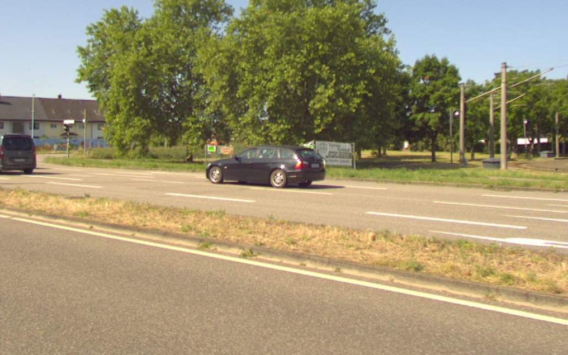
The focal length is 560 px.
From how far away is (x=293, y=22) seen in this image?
34.0m

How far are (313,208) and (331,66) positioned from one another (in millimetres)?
25927

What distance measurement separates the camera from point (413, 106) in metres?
54.9

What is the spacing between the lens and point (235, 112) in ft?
136

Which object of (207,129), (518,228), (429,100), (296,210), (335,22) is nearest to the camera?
(518,228)

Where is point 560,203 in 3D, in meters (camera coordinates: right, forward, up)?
(6.99, 15.13, -0.61)

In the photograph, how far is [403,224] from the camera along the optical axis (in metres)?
9.83

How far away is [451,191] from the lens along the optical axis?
749 inches

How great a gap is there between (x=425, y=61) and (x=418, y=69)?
3.50 ft

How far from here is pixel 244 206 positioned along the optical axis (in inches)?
483

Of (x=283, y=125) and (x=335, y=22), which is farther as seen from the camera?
(x=283, y=125)

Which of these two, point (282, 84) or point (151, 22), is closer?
point (282, 84)

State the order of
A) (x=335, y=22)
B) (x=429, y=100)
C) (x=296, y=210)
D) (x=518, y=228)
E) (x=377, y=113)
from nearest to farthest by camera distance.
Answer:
(x=518, y=228) < (x=296, y=210) < (x=335, y=22) < (x=377, y=113) < (x=429, y=100)

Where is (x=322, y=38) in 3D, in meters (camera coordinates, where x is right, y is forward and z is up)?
(2.41, 34.79, 8.46)

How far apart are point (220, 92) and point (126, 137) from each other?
989 cm

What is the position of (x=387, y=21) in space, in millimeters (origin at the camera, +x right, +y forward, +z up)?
(7126, 38958, 10560)

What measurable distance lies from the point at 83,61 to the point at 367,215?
43.7 meters

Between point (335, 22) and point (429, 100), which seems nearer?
point (335, 22)

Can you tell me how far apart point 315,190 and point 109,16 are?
3407 centimetres

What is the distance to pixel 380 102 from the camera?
39.9m

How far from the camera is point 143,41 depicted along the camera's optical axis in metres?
43.5

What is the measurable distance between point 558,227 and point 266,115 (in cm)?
2843

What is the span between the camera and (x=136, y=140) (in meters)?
43.3
